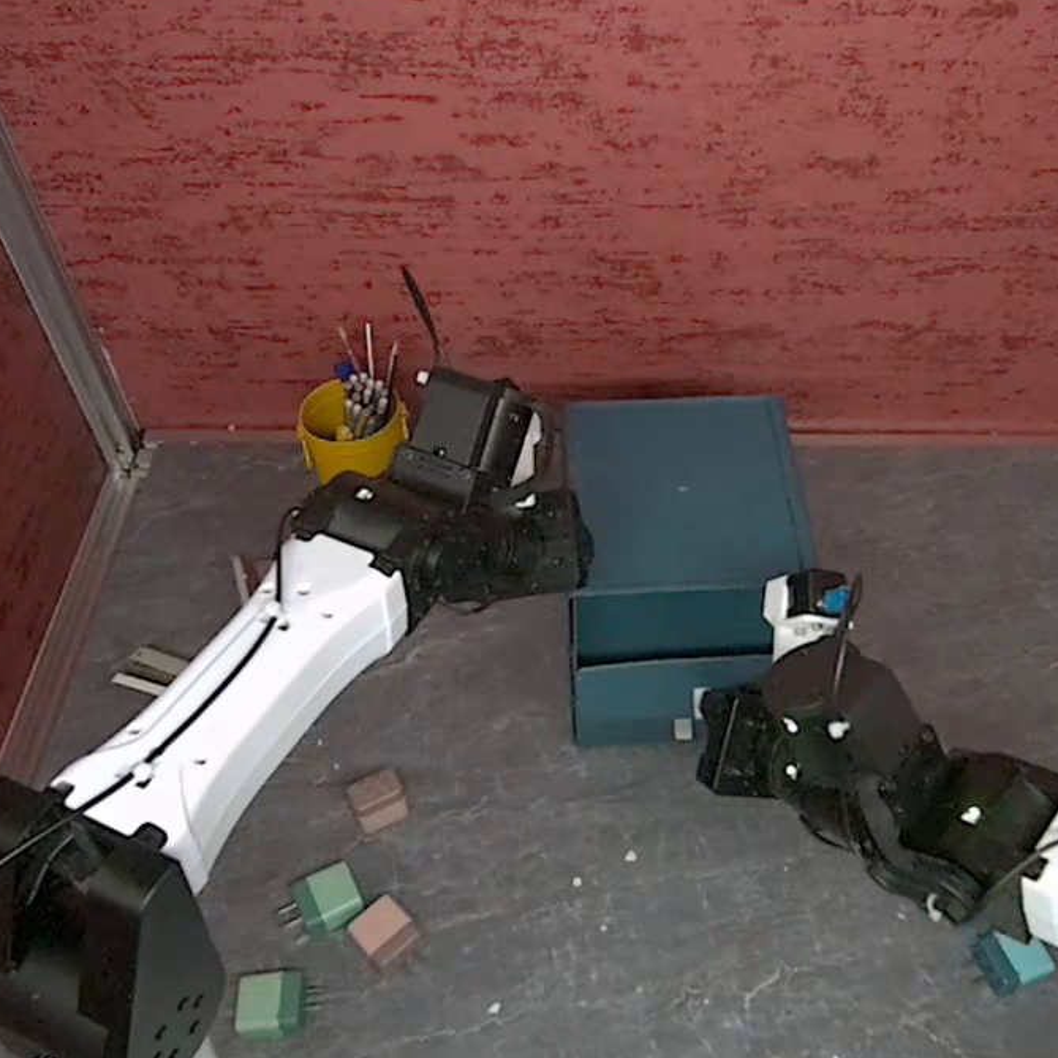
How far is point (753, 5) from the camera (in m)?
0.902
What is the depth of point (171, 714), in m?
0.498
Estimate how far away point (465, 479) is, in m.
0.642
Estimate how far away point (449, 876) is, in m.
0.923
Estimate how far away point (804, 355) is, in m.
1.187
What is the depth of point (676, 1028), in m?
0.851
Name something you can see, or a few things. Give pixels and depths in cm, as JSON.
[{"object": "pens in bucket", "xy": [364, 369], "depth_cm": 112.2}]
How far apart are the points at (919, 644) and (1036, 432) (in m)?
0.353
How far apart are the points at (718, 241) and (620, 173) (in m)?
0.118
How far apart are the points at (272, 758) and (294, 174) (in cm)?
67.2
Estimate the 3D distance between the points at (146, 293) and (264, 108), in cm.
25.5
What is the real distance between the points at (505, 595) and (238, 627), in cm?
25.0
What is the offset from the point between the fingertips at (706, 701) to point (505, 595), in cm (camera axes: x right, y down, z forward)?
-13.7, -7.6, -4.0
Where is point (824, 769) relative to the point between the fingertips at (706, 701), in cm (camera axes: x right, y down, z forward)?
4.7, 0.9, -20.0
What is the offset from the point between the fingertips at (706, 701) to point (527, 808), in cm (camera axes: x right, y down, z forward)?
-13.8, 11.2, 16.0
